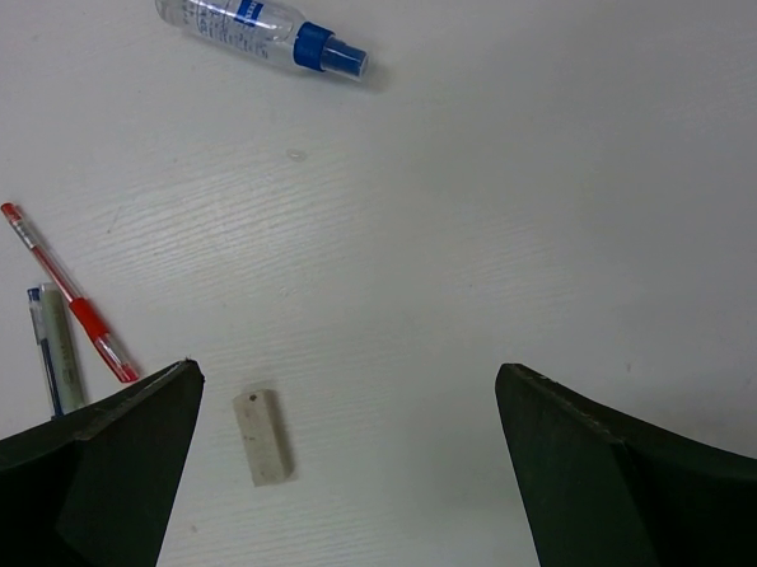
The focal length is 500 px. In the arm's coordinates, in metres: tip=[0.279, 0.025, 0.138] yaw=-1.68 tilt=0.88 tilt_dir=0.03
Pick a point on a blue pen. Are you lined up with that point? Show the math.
Blue pen: at (34, 295)
Going straight down, the gripper lands at: (391, 341)
Gap right in the picture ≈ -0.231 m
Gap up in the picture ≈ 0.029 m
Picture right, in the arm's axes = (cos(yaw), sin(yaw)) = (cos(-1.68), sin(-1.68)) = (-0.109, -0.994)
Picture up, in the arm's axes = (-sin(yaw), cos(yaw)) = (0.994, -0.109)
Move = gap right * picture right + gap up * picture up = -0.231 * (-0.109, -0.994) + 0.029 * (0.994, -0.109) = (0.054, 0.226) m
Target = tip + move = (0.279, 0.025) + (0.054, 0.226) = (0.333, 0.251) m
Distance to move = sqrt(0.054^2 + 0.226^2) = 0.232 m
Lined up (within 0.02 m)? 0.232 >= 0.02, so no
